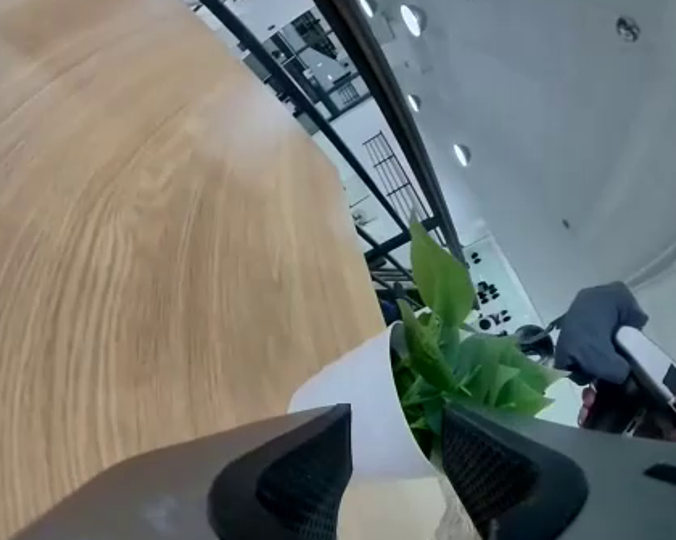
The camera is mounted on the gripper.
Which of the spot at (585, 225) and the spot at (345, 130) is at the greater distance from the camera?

the spot at (345, 130)

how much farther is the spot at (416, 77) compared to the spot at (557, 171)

2.48 metres

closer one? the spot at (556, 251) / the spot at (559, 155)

the spot at (559, 155)

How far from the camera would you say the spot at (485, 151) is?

4.91 metres

